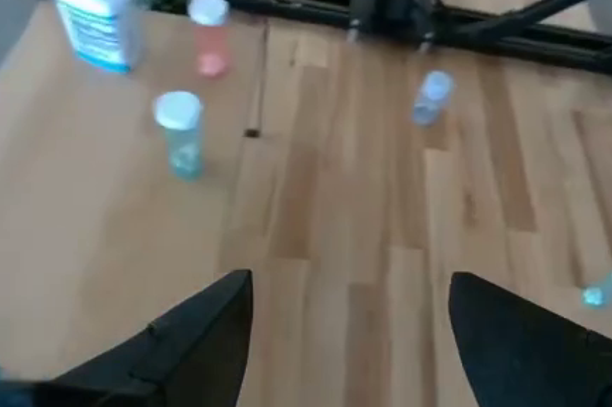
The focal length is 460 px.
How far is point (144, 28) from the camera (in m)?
0.392
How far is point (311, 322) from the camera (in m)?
0.437
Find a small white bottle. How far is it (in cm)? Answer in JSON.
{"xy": [436, 89], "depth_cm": 54.3}
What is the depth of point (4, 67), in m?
0.349
